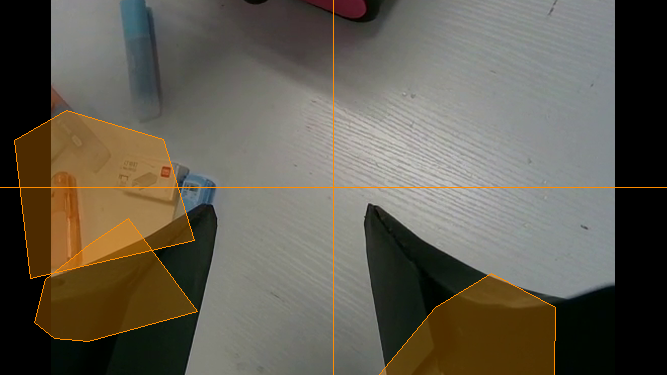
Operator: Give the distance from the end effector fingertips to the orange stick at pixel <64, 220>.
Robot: Right now, the orange stick at pixel <64, 220> is 275 mm from the gripper tips.
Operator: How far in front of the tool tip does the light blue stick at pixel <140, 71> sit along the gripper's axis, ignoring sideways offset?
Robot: The forward distance from the fingertips along the approach axis to the light blue stick at pixel <140, 71> is 200 mm.
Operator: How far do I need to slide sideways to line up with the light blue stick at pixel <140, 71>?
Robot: Compared with the fingertips, the light blue stick at pixel <140, 71> sits off to the side by 139 mm to the left.
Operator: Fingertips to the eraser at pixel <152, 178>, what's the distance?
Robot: The distance from the fingertips to the eraser at pixel <152, 178> is 204 mm.
